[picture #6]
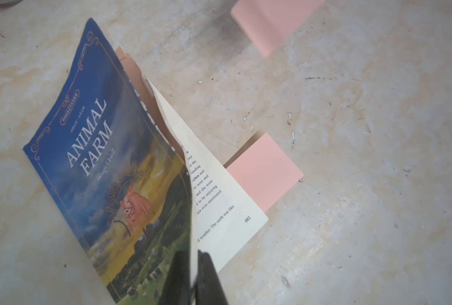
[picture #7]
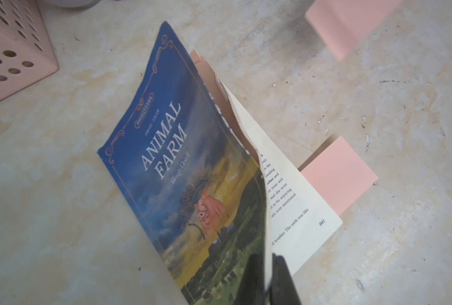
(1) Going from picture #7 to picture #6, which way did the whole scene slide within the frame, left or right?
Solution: left
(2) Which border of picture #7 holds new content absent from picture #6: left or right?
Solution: left
